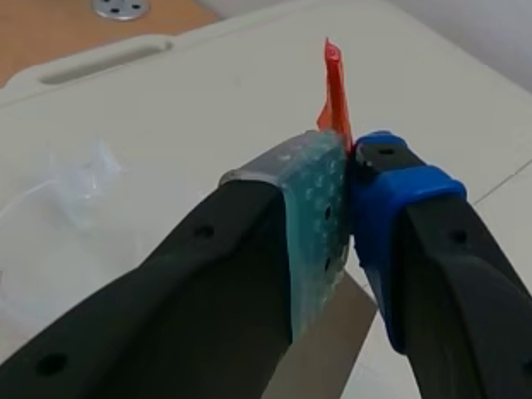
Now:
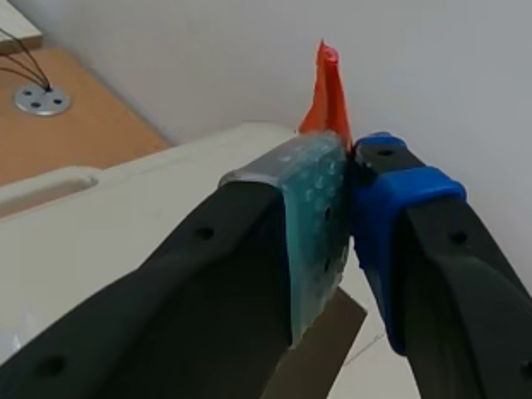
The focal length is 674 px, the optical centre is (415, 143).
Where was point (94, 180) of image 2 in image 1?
[168, 45]
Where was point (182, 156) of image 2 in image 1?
[259, 21]
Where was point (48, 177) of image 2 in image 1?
[122, 44]
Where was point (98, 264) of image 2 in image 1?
[179, 122]
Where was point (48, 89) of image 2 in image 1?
out of view
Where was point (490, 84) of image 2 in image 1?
out of view
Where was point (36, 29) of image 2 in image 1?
out of view
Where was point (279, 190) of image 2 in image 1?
on the gripper
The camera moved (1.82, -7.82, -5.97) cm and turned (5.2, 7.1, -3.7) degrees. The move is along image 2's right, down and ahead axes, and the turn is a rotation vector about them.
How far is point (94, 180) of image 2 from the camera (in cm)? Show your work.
In image 1: (168, 45)
Lens distortion: small
Without the rotation = (168, 45) rotated by (-5.2, -7.1, 3.7) degrees = (77, 84)
Shift in y = 84 - 180 = -96 px
Pixels from centre = 84 - 143 = -59 px
Depth = (focal length * move down - pixels from centre * move ahead) / shift = (674 * (-7.82) - (-59) * (-5.97)) / (-96) = (-5270.68 - 352.23) / (-96) = -5622.91 / (-96) = 58.6 cm
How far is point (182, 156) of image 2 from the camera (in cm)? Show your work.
In image 1: (259, 21)
Lens distortion: small
Without the rotation = (259, 21) rotated by (-5.2, -7.1, 3.7) degrees = (177, 67)
Shift in y = 67 - 156 = -89 px
Pixels from centre = 67 - 143 = -76 px
Depth = (focal length * move down - pixels from centre * move ahead) / shift = (674 * (-7.82) - (-76) * (-5.97)) / (-89) = (-5270.68 - 453.72) / (-89) = -5724.4 / (-89) = 64.3 cm
